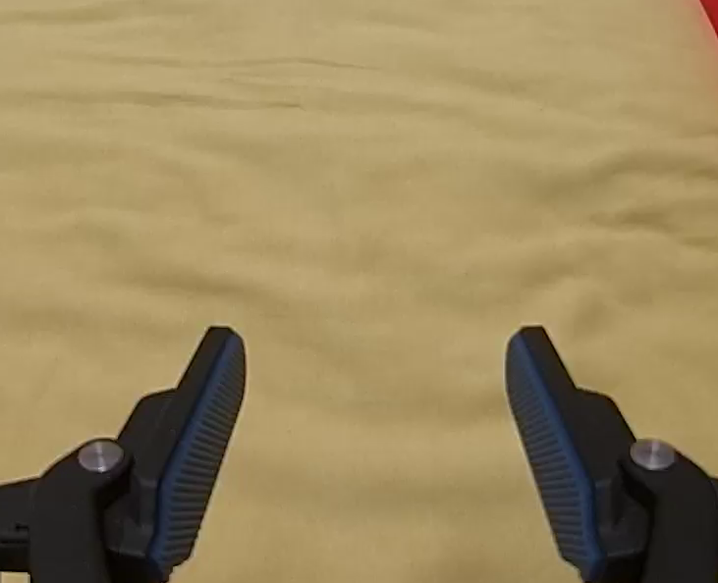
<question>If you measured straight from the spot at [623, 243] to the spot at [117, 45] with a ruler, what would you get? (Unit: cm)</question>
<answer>about 30.8 centimeters</answer>
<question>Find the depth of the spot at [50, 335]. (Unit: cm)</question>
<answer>about 24.2 centimeters</answer>
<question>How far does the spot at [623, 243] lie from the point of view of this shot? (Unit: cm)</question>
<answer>about 25.1 centimeters</answer>
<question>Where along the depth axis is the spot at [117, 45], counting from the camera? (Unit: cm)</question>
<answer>about 32.9 centimeters</answer>
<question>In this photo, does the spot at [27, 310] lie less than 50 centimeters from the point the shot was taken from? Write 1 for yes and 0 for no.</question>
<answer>1</answer>
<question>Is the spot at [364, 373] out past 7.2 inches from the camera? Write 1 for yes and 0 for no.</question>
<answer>1</answer>
